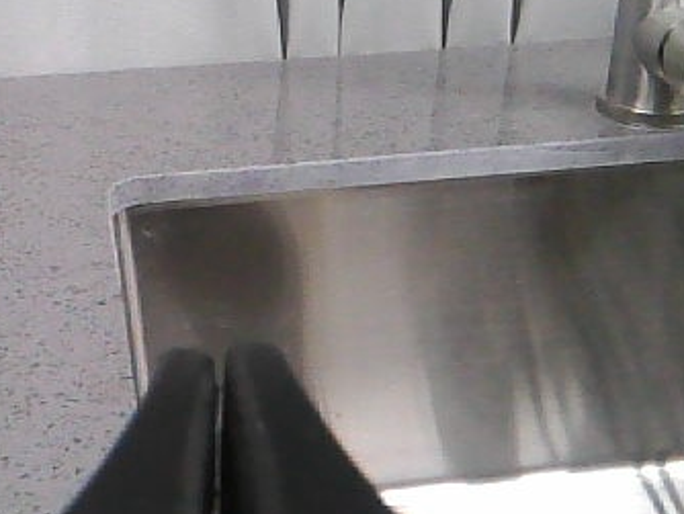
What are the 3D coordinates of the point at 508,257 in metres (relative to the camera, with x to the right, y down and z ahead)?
(0.085, 0.000, 0.543)

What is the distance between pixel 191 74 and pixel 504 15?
21.2 cm

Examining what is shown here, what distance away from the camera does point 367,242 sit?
1.697ft

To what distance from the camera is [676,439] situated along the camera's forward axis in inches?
24.30

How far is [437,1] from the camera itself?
65.5cm

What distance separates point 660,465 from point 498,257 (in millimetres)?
170

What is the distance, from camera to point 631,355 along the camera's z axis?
588 millimetres

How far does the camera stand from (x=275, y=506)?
0.084m

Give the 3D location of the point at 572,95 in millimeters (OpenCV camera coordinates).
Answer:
(130, -92, 594)

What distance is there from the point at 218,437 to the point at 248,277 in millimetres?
412

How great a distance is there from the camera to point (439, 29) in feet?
2.183

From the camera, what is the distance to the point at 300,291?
0.518m

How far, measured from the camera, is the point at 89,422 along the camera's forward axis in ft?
1.007

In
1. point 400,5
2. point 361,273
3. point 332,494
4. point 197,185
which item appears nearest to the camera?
point 332,494

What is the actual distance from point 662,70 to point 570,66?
130 millimetres

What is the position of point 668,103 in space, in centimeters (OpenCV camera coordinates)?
(16.4, -7.9, 54.0)

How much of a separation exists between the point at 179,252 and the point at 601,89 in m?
0.269

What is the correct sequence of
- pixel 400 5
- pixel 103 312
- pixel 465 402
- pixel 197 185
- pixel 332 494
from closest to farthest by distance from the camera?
pixel 332 494, pixel 103 312, pixel 197 185, pixel 465 402, pixel 400 5

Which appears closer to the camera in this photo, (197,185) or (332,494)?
(332,494)

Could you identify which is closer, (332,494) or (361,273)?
(332,494)

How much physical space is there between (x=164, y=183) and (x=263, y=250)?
0.061 m

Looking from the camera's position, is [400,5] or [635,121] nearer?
[635,121]

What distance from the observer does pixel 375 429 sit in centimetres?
56.5
